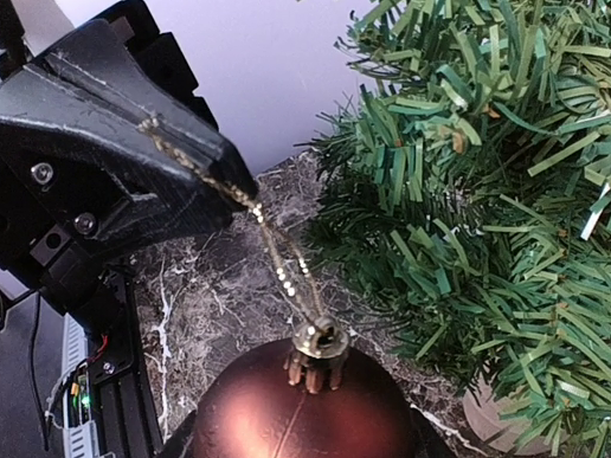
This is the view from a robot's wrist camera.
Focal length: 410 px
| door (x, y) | Not found. |
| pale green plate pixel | No pale green plate in this image. |
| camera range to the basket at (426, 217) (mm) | No basket in view. |
